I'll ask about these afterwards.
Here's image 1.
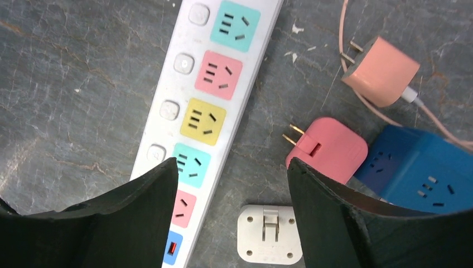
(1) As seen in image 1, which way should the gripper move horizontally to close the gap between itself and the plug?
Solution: right
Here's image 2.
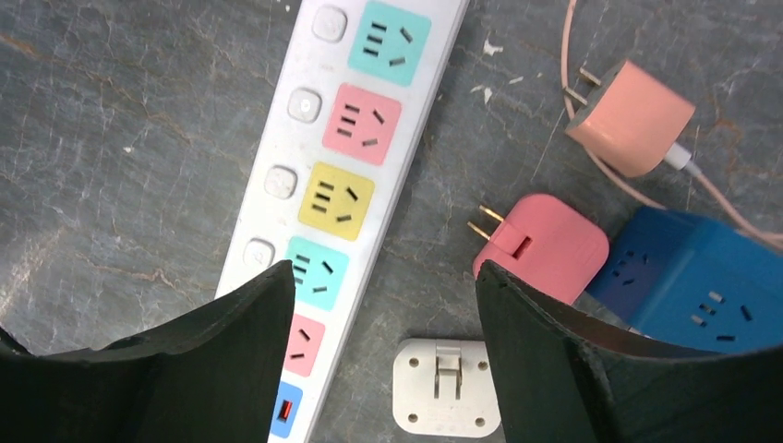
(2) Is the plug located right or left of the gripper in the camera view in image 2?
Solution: right
